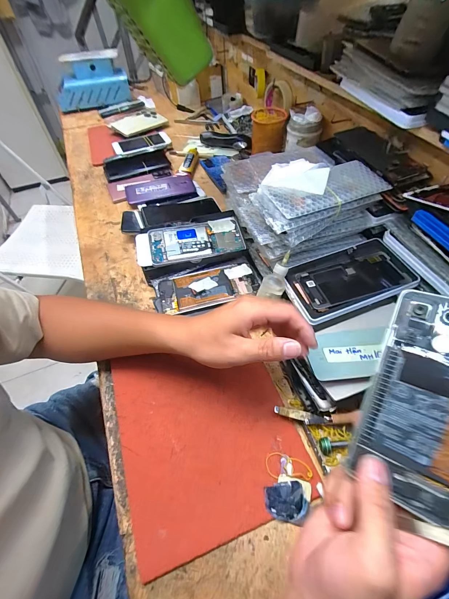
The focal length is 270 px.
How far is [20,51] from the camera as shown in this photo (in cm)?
142.2

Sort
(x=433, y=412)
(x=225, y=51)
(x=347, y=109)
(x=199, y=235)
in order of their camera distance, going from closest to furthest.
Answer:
(x=433, y=412) → (x=199, y=235) → (x=347, y=109) → (x=225, y=51)

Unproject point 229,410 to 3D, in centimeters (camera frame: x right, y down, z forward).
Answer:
(0.6, 14.0, 34.6)

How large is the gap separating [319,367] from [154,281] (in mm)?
284

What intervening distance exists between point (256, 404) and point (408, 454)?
0.175 meters

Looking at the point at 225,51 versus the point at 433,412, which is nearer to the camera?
the point at 433,412

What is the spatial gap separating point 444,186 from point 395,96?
14.1cm

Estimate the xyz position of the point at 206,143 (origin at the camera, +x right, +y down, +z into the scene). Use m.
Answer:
(-0.049, -0.427, 0.747)

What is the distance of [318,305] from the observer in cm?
37.8

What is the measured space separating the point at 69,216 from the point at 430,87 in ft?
3.592

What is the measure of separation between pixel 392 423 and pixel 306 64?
2.242ft

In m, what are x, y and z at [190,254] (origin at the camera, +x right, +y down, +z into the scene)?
(-0.055, -0.075, 0.450)

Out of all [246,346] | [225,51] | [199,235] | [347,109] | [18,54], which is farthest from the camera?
[18,54]

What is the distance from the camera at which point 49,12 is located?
56.75 inches

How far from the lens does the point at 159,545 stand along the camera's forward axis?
0.876 feet

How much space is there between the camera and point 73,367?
110.0 centimetres

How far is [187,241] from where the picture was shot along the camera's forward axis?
46.5cm

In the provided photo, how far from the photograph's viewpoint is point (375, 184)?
1.311ft

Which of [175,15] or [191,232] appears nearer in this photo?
[175,15]

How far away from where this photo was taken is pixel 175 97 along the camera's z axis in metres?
0.931

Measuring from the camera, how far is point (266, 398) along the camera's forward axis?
350 millimetres

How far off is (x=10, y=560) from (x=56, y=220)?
1046mm

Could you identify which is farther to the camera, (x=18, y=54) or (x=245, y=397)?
(x=18, y=54)
